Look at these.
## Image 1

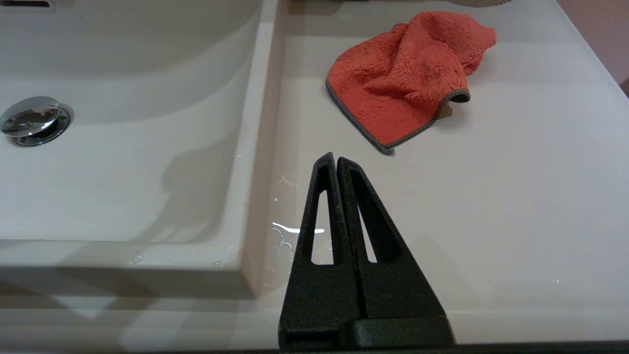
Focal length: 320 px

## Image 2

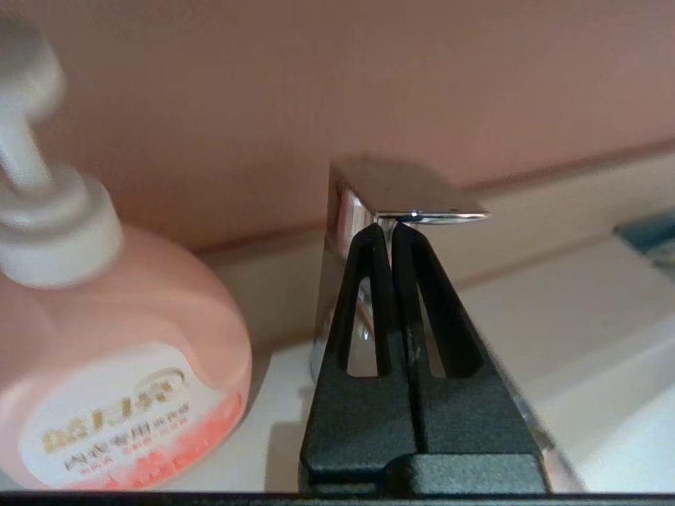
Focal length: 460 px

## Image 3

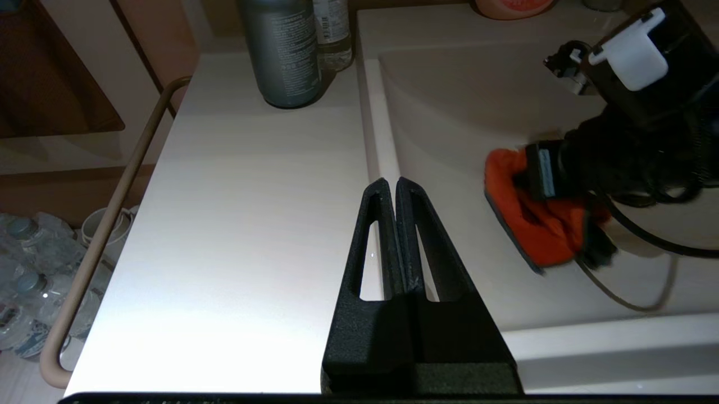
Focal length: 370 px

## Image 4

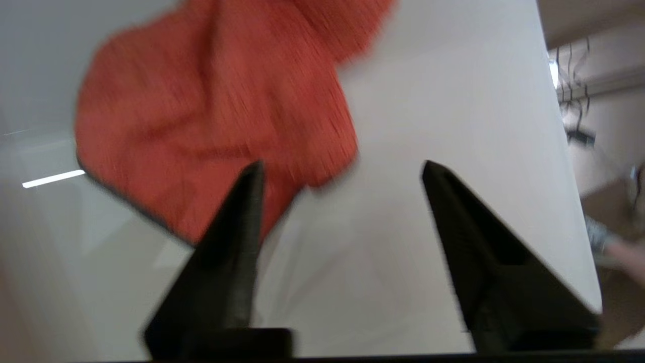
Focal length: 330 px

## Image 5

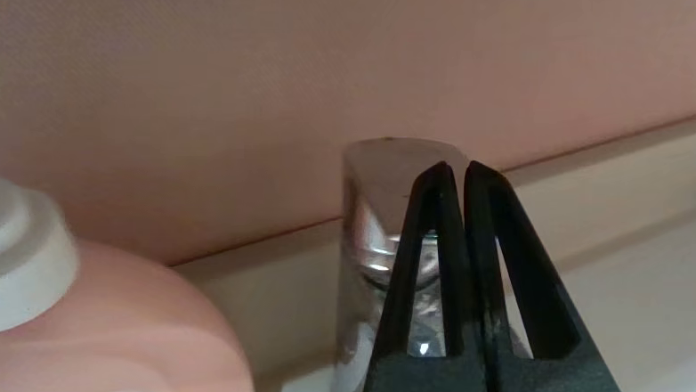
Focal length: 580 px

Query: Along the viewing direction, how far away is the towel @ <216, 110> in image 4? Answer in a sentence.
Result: The towel @ <216, 110> in image 4 appears at a camera distance of 15.0cm.
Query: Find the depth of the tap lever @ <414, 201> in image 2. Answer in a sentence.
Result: The depth of the tap lever @ <414, 201> in image 2 is 14.5cm.
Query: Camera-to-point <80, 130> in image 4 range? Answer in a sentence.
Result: Point <80, 130> in image 4 is at a depth of 14.3cm.
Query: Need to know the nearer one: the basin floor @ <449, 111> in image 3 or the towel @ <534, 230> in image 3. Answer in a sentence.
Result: Of the basin floor @ <449, 111> in image 3 and the towel @ <534, 230> in image 3, the one in front from the camera's view is the towel.
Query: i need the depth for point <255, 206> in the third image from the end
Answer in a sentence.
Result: Point <255, 206> in the third image from the end is at a depth of 34.5cm.
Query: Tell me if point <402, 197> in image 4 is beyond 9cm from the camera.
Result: Yep
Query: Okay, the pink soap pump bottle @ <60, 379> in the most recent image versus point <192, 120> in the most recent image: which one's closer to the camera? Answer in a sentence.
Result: Comparing how far the pink soap pump bottle @ <60, 379> in the most recent image and point <192, 120> in the most recent image are from the camera, the nearer is the pink soap pump bottle @ <60, 379> in the most recent image.
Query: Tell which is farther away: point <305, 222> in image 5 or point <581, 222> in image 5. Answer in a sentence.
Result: Seen from the camera, of point <305, 222> in image 5 and point <581, 222> in image 5 the further one is point <581, 222> in image 5.
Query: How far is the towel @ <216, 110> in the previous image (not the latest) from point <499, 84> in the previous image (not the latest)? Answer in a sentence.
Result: The vector from the towel @ <216, 110> in the previous image (not the latest) to point <499, 84> in the previous image (not the latest) has a length of 20.3cm.
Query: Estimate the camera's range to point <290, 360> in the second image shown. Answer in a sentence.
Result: The distance from the camera to point <290, 360> in the second image shown is 31.7cm.
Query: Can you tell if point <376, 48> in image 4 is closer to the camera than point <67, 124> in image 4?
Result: Nope
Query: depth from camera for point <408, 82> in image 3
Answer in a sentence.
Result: The estimated depth of point <408, 82> in image 3 from the camera is 43.2cm.
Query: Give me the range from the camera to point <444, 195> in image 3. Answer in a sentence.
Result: Seen from the camera, point <444, 195> in image 3 lies at a depth of 38.9cm.
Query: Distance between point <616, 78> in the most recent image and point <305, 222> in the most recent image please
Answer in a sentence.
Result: Point <305, 222> in the most recent image lies at a distance from point <616, 78> in the most recent image of about 18.3cm.
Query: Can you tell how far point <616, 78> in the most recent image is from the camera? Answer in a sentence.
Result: The estimated depth of point <616, 78> in the most recent image from the camera is 30.0cm.
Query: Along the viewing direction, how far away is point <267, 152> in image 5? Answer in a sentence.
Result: Point <267, 152> in image 5 sits 24.0cm from the camera.
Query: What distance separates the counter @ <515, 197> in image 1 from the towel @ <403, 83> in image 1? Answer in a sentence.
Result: From the counter @ <515, 197> in image 1 to the towel @ <403, 83> in image 1 it is 14.5cm.
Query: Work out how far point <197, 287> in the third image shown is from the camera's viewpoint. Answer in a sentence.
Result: The z-distance from the camera to point <197, 287> in the third image shown is 29.5cm.
